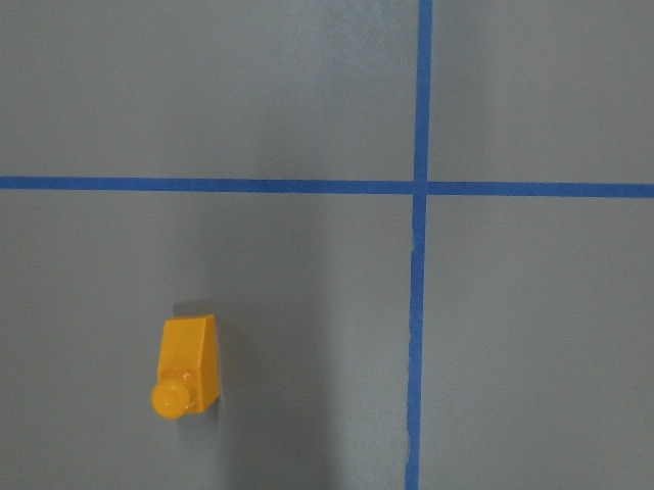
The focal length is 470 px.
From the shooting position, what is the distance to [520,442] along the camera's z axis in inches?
13.68

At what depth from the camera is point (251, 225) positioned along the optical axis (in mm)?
360

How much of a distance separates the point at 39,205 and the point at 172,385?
0.19m

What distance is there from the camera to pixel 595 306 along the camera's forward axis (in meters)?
0.34

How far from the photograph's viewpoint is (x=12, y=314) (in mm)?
374

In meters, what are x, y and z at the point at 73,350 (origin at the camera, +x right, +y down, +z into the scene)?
(-0.201, 0.084, 0.371)

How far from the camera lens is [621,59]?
1.111ft

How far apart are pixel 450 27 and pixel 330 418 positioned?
0.30 metres

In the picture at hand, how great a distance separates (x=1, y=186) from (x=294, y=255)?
0.24 meters

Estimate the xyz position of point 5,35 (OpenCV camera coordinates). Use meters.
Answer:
(-0.255, -0.165, 0.371)

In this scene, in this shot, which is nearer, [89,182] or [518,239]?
[518,239]

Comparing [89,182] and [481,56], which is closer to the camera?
[481,56]

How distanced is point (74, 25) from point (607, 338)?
1.535ft

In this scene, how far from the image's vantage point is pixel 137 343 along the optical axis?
36.8 centimetres

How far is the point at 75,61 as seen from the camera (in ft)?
1.21

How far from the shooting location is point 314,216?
35.6 centimetres

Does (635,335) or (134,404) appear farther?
(134,404)

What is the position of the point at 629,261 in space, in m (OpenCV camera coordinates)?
(0.218, 0.013, 0.340)

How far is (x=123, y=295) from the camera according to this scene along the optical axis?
36.8cm

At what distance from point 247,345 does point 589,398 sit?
25.5 cm

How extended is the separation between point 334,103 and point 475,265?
0.16 m
